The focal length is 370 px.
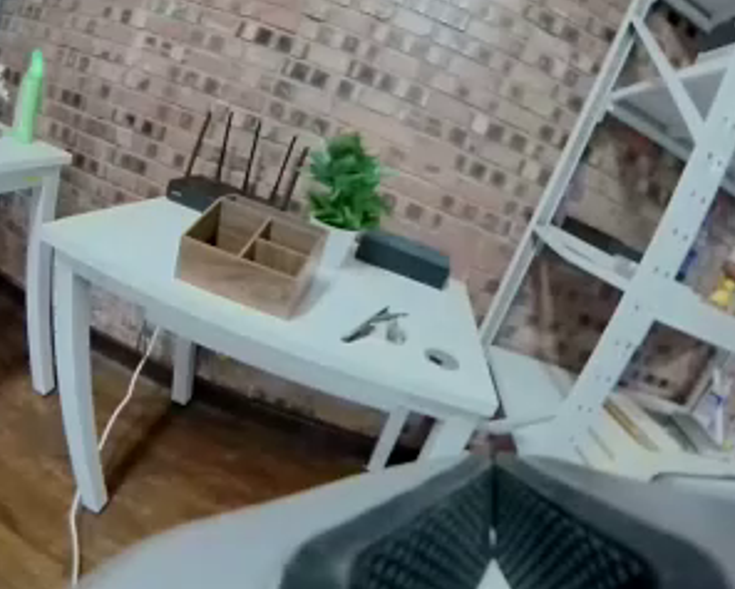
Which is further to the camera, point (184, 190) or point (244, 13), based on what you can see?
point (244, 13)

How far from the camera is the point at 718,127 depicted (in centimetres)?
33.2

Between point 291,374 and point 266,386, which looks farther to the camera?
point 266,386

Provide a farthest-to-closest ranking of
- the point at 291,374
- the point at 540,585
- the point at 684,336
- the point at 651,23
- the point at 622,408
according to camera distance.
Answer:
the point at 684,336 > the point at 651,23 > the point at 622,408 > the point at 291,374 > the point at 540,585

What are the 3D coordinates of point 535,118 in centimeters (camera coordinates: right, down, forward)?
(44.5, -49.5, 89.6)

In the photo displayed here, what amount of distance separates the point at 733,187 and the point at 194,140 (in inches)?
65.72

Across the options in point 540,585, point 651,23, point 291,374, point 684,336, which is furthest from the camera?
point 684,336

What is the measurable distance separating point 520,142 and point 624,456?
32.56 inches

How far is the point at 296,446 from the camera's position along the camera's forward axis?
1.280m

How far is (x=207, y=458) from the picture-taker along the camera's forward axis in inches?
44.29

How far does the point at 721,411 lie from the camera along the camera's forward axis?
89.6cm

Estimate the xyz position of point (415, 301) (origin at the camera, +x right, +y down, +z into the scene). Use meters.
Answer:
(0.106, 0.017, 0.830)

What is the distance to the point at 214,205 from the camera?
61.4 centimetres

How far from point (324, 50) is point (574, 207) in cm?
84.1

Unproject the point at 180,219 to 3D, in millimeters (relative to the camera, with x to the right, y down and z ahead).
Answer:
(-401, -151, 785)

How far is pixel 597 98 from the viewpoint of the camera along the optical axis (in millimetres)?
790

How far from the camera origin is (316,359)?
0.548 metres

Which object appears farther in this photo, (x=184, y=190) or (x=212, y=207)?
(x=184, y=190)

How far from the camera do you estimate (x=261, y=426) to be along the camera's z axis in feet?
4.314

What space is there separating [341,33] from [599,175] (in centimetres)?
83.8

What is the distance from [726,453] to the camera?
0.678 meters

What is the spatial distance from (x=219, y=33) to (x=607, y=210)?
125.2 cm

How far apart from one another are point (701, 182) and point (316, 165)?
0.678 m
